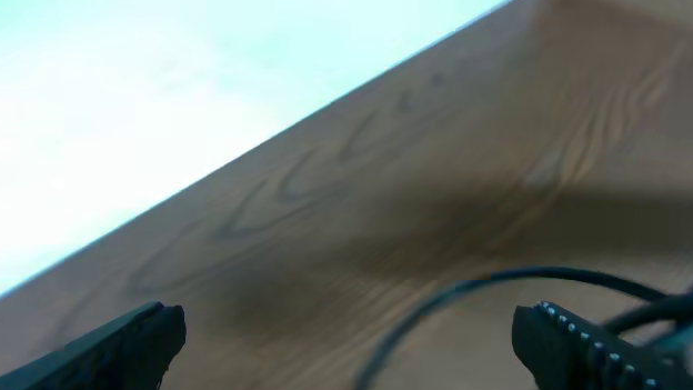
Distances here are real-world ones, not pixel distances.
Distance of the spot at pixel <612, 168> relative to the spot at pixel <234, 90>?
51 cm
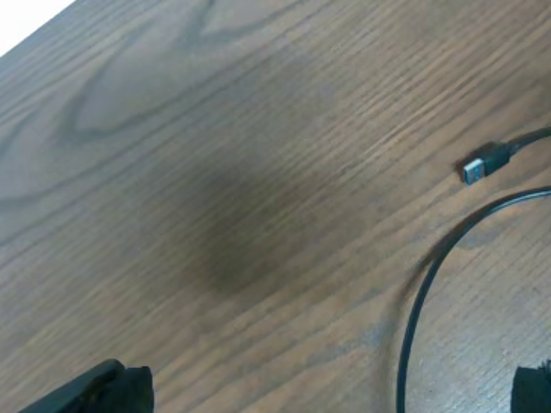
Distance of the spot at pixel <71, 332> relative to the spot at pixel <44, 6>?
25 cm
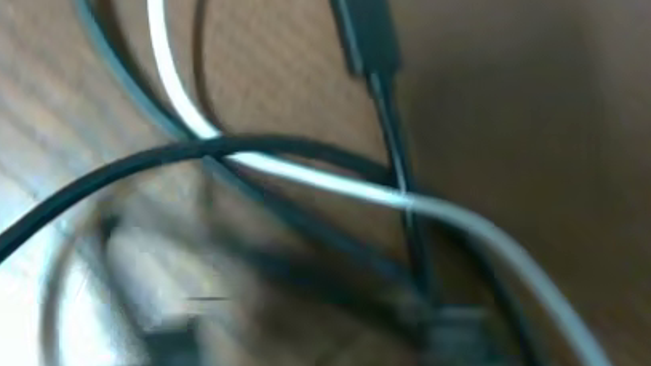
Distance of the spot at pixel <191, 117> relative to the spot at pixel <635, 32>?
14 cm
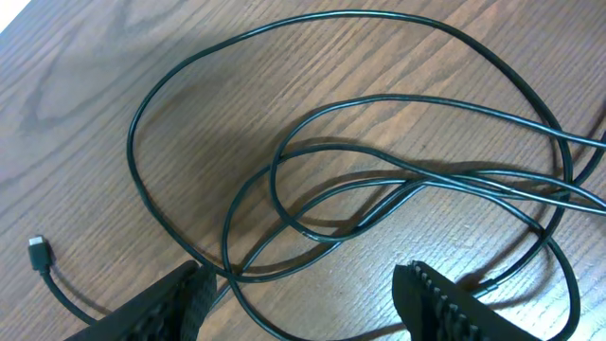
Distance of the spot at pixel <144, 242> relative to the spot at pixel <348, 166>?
17 cm
